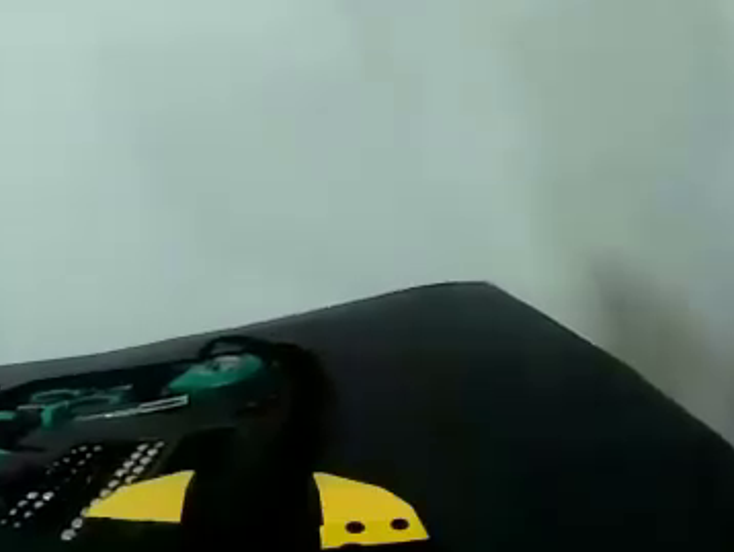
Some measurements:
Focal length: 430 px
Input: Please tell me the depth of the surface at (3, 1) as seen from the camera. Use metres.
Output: 0.473 m from the camera.
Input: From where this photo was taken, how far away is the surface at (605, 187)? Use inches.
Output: Its depth is about 21.6 in.
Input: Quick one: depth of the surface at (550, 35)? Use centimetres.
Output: Roughly 51.4 cm from the viewpoint.
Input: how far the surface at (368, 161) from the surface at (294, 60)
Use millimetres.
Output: Somewhere around 167 mm.
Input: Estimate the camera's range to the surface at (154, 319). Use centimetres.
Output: It's about 57.5 cm away.
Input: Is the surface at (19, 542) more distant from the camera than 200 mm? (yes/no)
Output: no
